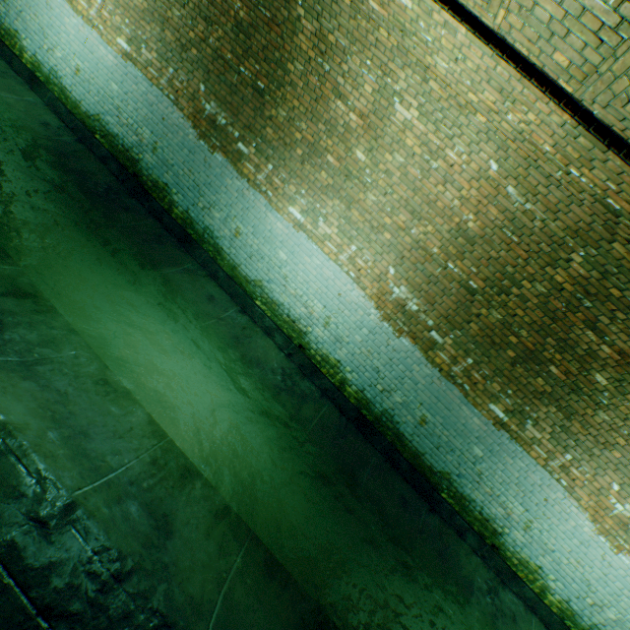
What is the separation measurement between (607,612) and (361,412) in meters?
5.24

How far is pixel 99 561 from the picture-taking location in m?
1.84

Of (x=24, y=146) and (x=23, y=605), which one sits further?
(x=24, y=146)

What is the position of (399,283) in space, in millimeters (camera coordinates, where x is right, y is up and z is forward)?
(1482, 563, 5547)

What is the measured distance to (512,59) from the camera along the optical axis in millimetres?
2646

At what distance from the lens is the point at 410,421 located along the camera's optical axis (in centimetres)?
580

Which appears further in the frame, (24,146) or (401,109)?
(24,146)

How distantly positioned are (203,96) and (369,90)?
3.45m

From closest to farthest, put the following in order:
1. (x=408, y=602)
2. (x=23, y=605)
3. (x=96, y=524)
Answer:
1. (x=23, y=605)
2. (x=96, y=524)
3. (x=408, y=602)

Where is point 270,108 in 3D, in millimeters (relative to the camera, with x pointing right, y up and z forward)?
(-798, 3675, 5613)

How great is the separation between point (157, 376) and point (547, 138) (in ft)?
16.1

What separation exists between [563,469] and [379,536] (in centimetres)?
335

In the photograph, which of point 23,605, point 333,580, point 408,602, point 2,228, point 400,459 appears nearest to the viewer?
point 23,605

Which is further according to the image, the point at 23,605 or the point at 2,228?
the point at 2,228

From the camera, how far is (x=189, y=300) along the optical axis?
18.2 ft

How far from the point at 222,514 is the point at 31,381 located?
2.03 m

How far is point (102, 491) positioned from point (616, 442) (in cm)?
682

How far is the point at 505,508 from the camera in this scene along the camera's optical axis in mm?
5570

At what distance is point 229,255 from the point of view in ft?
20.6

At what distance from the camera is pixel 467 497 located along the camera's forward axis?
571 centimetres

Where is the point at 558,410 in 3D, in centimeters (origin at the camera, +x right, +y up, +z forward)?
(397, -156, 513)

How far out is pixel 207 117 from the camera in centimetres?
608

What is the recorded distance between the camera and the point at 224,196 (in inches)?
244
